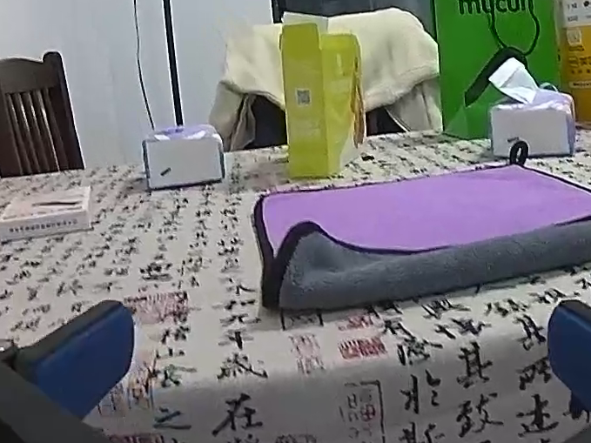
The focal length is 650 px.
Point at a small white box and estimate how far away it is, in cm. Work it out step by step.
Position in the image: (178, 157)
Endpoints: (144, 161), (223, 151)
Apparent size = sqrt((223 - 144)**2 + (161 - 151)**2) = 80 px
True size ~ 10.2 cm
Distance = focal length * true size / apparent size = 650 * 10.2 / 80 = 82.9 cm
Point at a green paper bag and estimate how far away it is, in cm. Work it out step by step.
Position in the image: (493, 7)
Endpoints: (440, 51), (556, 42)
Apparent size = sqrt((556 - 440)**2 + (51 - 42)**2) = 116 px
True size ~ 18.7 cm
Distance = focal length * true size / apparent size = 650 * 18.7 / 116 = 104.8 cm
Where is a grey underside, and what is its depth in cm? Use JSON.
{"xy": [328, 274], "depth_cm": 37.0}
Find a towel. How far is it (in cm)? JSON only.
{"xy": [396, 46], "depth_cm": 181.8}
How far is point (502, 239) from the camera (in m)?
0.395
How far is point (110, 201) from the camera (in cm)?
75.6
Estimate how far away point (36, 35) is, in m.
1.455
